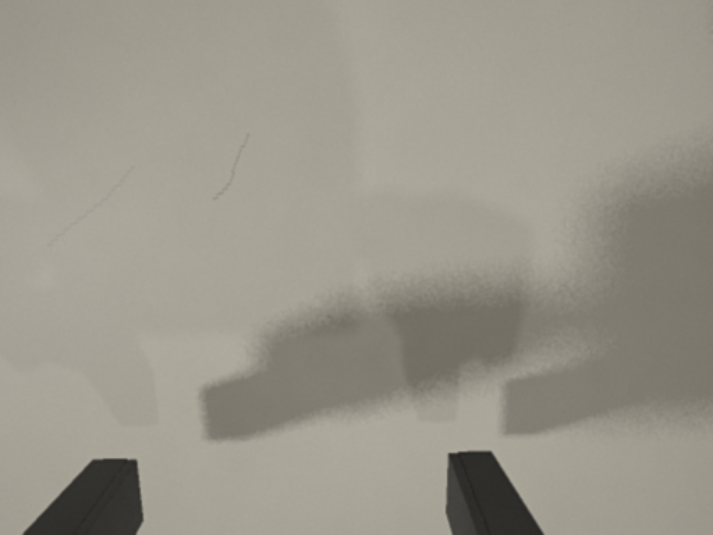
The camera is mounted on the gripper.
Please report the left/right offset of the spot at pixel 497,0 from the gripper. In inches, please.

1.6 to the right

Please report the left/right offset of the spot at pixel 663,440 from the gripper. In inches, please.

3.5 to the right

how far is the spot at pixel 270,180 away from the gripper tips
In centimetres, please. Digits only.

6.3

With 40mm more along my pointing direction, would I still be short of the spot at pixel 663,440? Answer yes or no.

No

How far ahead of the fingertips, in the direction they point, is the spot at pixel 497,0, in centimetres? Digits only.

1.6

